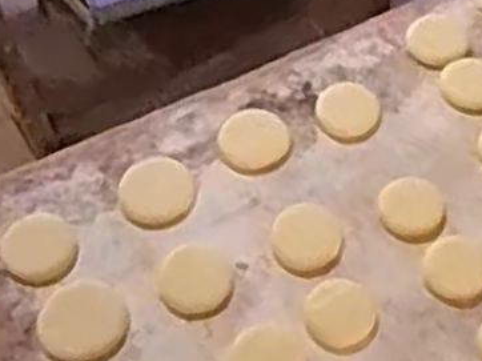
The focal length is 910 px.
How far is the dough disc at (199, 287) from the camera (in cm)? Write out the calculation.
Edges: (155, 283), (234, 283)
Physical size ~ 5.5 cm
Apparent size = 234 - 155 = 79 px
Depth = focal length * physical size / apparent size = 910 * 5.5 / 79 = 63.4 cm
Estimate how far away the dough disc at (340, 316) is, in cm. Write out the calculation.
Edges: (339, 278), (340, 355)
Physical size ~ 5.3 cm
Apparent size = sqrt((340 - 339)**2 + (355 - 278)**2) = 77 px
Depth = focal length * physical size / apparent size = 910 * 5.3 / 77 = 62.6 cm
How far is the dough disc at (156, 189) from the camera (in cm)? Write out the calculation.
Edges: (117, 194), (196, 194)
Physical size ~ 5.9 cm
Apparent size = 196 - 117 = 79 px
Depth = focal length * physical size / apparent size = 910 * 5.9 / 79 = 68.0 cm
